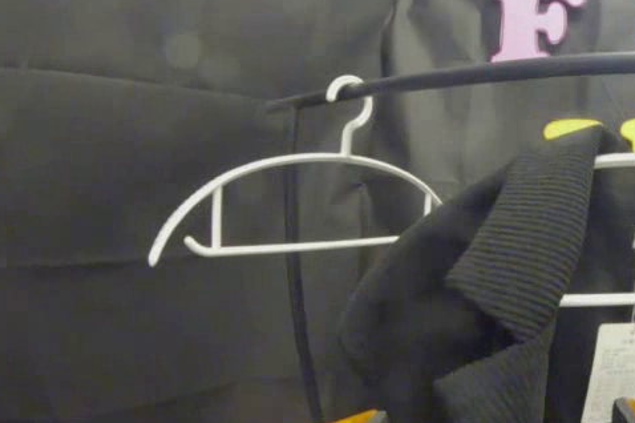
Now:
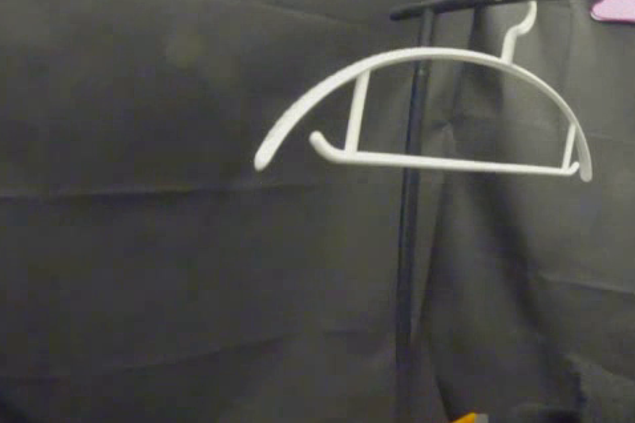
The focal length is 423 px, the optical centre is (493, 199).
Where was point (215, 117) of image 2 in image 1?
[149, 194]
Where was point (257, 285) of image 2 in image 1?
[200, 340]
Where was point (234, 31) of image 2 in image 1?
[158, 114]
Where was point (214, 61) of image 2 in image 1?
[143, 143]
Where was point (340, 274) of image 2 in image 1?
[274, 327]
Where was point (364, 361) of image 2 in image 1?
[307, 405]
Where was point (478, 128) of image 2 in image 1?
[390, 184]
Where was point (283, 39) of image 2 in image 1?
[201, 118]
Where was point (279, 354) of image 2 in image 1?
[228, 401]
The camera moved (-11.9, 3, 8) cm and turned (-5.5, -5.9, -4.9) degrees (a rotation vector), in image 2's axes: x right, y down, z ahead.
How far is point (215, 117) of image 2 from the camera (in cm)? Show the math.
Match in image 1: (149, 194)
Lens distortion: too large to triangulate
Depth by eye ~ 60.6 cm
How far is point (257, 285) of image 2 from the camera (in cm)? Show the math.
Match in image 1: (200, 340)
Lens distortion: too large to triangulate
Depth by eye ~ 72.4 cm
